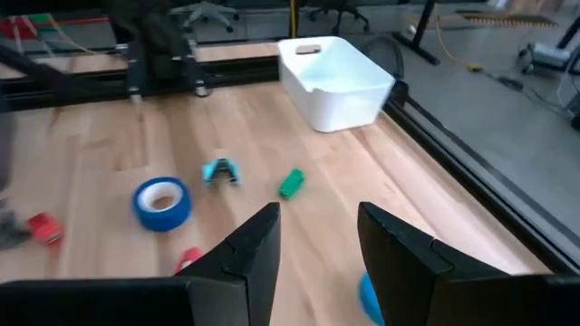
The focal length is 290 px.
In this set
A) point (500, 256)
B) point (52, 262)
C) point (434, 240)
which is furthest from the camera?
point (500, 256)

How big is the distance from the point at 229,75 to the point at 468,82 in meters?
2.72

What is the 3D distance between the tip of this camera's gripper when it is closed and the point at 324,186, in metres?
0.29

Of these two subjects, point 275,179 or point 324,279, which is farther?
point 275,179

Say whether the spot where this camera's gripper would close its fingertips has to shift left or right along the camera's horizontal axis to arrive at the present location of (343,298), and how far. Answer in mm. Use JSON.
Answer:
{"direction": "right", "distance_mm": 36}

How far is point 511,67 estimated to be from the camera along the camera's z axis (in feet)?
9.51

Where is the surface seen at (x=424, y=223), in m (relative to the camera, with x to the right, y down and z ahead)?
(0.161, 0.076, 0.366)

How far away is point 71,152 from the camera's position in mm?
399

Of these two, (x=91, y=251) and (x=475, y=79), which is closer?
(x=91, y=251)

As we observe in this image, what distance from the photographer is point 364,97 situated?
0.46 m

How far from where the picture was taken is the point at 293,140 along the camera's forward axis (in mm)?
462

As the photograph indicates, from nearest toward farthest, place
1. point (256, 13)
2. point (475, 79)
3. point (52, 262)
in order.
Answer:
1. point (52, 262)
2. point (475, 79)
3. point (256, 13)

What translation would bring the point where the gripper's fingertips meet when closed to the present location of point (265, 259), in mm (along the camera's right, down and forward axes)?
(-18, 6, -34)

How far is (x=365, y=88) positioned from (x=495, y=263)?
28.1 cm

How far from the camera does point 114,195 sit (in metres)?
0.35

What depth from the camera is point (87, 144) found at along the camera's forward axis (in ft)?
1.35

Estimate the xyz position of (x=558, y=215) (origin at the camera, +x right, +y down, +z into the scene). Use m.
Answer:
(1.417, 0.282, 1.565)

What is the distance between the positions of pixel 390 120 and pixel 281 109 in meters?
0.20

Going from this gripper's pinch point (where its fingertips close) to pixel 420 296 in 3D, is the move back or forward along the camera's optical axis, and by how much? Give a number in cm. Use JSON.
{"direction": "back", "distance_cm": 4.5}

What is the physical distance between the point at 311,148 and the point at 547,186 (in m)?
1.95

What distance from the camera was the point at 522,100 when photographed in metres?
2.47

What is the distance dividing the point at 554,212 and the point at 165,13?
2.03m

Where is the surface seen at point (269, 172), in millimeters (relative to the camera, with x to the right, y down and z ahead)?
(-36, 13, 406)

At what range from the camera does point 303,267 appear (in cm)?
31.0

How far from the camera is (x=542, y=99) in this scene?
2.52 metres

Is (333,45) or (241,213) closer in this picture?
(241,213)

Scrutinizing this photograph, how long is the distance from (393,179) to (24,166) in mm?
490
